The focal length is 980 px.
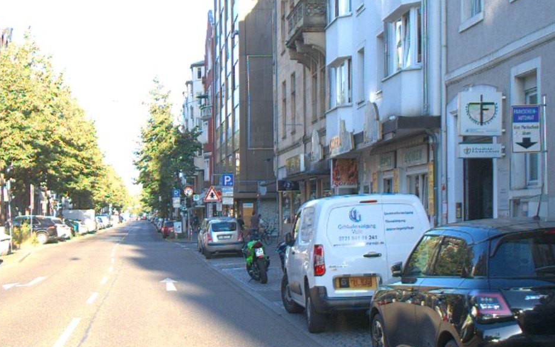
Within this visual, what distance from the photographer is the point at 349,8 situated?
1280 inches

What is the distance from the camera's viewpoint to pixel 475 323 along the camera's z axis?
757cm

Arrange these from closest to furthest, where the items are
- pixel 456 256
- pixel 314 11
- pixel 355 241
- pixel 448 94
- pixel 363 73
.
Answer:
pixel 456 256 < pixel 355 241 < pixel 448 94 < pixel 363 73 < pixel 314 11

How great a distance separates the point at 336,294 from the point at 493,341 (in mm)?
6199

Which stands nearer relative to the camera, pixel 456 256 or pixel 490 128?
pixel 456 256

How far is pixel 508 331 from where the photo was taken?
7.38 meters

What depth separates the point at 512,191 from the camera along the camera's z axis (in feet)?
61.7

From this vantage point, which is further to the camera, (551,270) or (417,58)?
(417,58)

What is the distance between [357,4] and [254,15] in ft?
131

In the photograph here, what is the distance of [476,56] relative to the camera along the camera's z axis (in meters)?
21.0

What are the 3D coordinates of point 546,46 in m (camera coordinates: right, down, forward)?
(4.55, -2.04, 17.37)

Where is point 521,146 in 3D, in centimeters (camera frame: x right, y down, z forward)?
(393, -41, 1647)

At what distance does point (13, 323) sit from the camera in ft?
46.9

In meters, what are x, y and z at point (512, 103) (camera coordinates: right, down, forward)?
(4.36, -1.24, 18.97)

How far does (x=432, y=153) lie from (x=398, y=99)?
160cm

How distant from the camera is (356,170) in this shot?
31.7m

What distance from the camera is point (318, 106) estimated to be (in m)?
38.9

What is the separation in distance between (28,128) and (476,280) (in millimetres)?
50610

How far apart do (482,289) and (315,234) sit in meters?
6.07

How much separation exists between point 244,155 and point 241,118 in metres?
2.58

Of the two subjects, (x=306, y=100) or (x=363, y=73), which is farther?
(x=306, y=100)

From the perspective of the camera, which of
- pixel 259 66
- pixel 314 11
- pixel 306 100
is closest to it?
pixel 314 11

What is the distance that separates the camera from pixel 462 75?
71.0 feet
